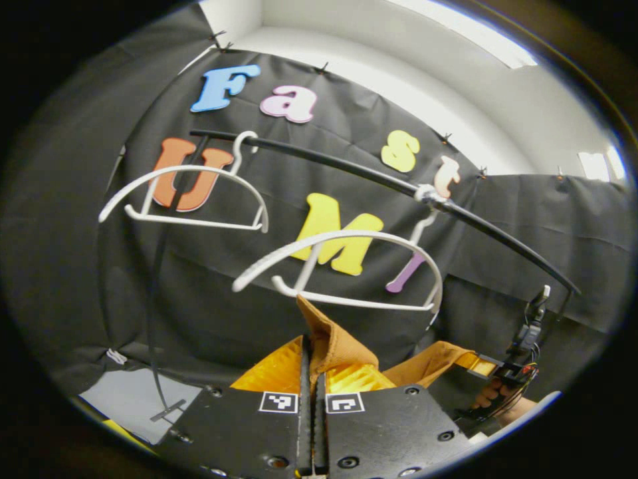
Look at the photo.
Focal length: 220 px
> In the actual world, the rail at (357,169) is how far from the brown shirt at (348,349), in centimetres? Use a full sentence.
The rail at (357,169) and the brown shirt at (348,349) sit about 24.7 centimetres from each other.
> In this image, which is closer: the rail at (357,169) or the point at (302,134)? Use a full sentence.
Of the rail at (357,169) and the point at (302,134), the camera is closer to the rail at (357,169).
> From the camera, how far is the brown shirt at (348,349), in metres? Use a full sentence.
The estimated depth of the brown shirt at (348,349) from the camera is 0.099 metres.
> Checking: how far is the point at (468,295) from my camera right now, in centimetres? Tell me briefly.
The point at (468,295) sits 85.6 centimetres from the camera.
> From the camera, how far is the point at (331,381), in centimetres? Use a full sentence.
The range from the camera to the point at (331,381) is 7.8 centimetres.
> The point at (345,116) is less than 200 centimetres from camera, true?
Yes
